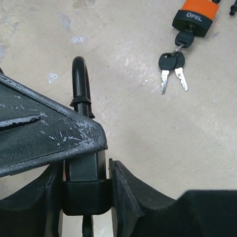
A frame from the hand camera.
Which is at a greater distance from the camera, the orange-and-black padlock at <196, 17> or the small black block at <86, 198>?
The orange-and-black padlock
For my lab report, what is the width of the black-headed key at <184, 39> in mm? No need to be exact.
23 mm
